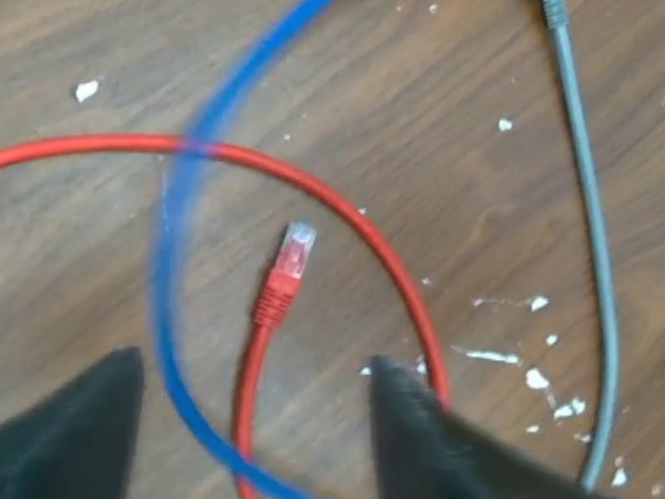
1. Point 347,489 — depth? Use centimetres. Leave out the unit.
29.4
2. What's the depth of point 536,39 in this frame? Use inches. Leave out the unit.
12.9
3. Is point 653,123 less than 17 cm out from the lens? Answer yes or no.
No
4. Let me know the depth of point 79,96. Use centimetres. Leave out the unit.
25.8
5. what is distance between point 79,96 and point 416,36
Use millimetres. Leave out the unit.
146
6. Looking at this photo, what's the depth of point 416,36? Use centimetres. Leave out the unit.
30.7
